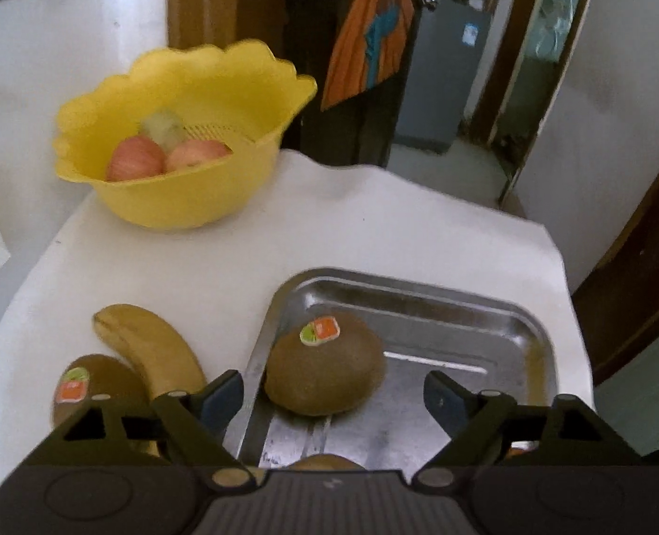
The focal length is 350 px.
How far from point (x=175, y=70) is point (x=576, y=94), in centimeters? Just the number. 129.2
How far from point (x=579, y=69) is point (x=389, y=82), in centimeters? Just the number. 73.6
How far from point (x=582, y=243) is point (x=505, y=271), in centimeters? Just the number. 86.3
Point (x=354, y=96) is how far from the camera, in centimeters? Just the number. 80.1
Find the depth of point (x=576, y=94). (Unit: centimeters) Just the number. 91.9
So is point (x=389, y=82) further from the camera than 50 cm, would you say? yes
